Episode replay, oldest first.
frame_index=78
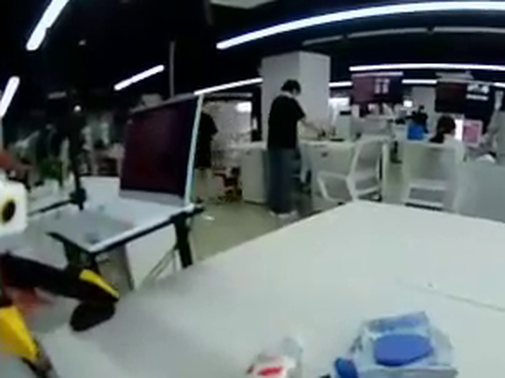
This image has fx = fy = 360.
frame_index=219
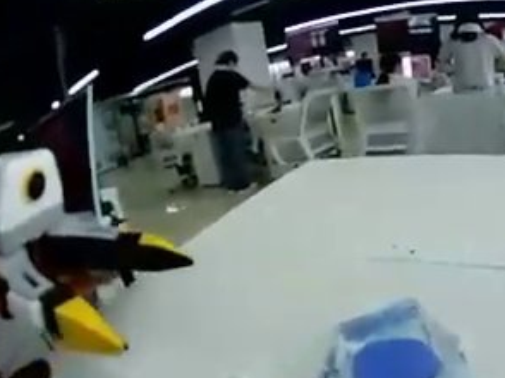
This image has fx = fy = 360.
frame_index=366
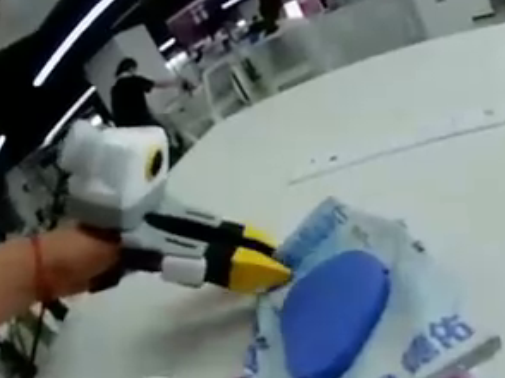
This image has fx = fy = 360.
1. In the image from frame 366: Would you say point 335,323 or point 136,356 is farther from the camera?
point 136,356
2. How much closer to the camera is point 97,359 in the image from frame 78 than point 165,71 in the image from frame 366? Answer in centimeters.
519.7
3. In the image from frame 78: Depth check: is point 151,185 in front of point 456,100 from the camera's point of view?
Yes.
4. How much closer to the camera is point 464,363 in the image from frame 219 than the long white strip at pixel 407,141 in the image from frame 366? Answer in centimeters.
16.7
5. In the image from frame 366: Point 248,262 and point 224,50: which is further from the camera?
point 224,50
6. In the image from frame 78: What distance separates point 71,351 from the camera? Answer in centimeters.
52.2
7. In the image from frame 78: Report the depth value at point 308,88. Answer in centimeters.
605.5
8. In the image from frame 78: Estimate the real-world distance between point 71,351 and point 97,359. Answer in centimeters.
7.2
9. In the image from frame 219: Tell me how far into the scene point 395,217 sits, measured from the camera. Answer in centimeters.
63.4
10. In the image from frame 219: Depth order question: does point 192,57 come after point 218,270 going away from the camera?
Yes.
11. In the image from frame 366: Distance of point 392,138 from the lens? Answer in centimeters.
40.8
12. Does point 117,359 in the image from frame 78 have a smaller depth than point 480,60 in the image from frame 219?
Yes.
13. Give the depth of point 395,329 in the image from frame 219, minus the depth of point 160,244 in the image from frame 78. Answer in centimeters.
-191.9
